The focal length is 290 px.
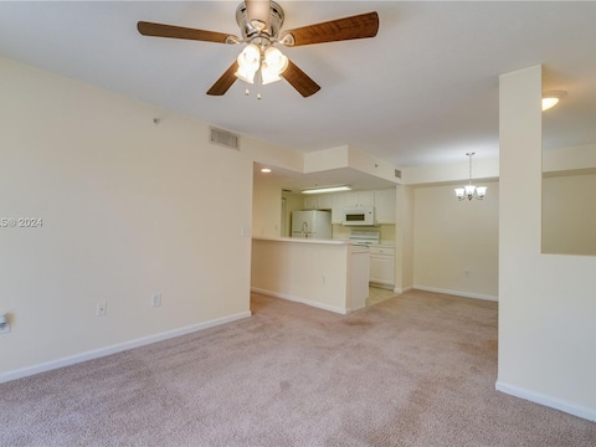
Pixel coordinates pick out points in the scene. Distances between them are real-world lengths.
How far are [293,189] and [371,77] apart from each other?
4.37m

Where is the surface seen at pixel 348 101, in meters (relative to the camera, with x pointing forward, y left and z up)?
(2.80, -0.47, 1.18)

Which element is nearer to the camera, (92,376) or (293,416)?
(293,416)

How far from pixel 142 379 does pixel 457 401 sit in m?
2.36

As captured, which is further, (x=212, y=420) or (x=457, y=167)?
(x=457, y=167)

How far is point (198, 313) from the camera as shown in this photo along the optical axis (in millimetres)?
3266

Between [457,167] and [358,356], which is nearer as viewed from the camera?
[358,356]

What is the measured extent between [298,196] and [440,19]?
6211mm

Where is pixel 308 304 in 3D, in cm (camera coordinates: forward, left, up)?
(449, -14, -127)

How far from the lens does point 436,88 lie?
2.55 metres

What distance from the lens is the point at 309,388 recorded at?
2.19 m

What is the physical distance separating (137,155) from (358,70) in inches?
86.7

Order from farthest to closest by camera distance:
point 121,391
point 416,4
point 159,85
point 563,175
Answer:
point 563,175, point 159,85, point 121,391, point 416,4

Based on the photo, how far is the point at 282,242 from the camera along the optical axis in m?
4.91

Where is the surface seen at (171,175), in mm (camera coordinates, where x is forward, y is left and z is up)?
(3045, 1388, 523)

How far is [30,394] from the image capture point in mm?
1921

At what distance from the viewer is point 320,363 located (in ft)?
8.54

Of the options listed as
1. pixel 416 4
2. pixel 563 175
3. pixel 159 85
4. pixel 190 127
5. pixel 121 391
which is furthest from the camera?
pixel 563 175

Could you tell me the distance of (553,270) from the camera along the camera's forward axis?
215cm

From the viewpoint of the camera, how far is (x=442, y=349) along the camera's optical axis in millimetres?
3044

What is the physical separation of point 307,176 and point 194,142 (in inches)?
88.3

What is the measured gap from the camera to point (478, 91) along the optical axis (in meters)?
2.61

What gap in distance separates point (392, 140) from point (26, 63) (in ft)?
12.9
